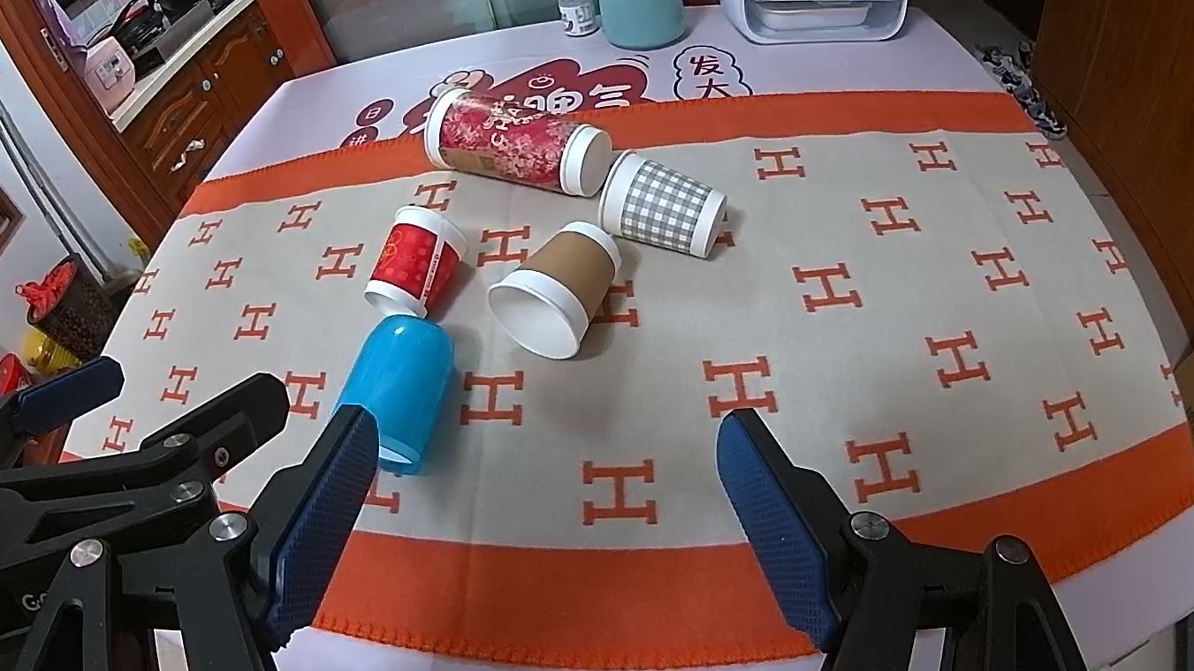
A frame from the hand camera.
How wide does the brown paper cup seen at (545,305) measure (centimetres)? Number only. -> 6.4
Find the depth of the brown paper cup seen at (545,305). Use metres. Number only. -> 0.377
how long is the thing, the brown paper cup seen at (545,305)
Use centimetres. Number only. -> 10.4
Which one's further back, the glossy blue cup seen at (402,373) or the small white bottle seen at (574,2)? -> small white bottle
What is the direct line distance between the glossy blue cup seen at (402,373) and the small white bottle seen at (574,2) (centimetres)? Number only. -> 59.4
